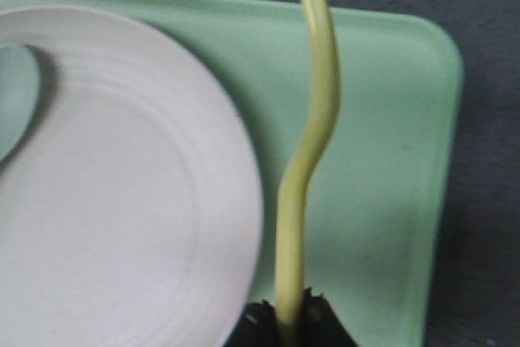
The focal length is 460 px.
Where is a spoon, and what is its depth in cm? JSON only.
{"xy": [13, 81], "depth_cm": 26.3}
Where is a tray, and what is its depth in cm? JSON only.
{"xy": [377, 187], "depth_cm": 25.8}
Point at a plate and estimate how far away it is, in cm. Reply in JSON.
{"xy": [124, 211], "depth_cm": 25.9}
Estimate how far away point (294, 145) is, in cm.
26.1
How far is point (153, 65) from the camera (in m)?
0.262
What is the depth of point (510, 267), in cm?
25.6
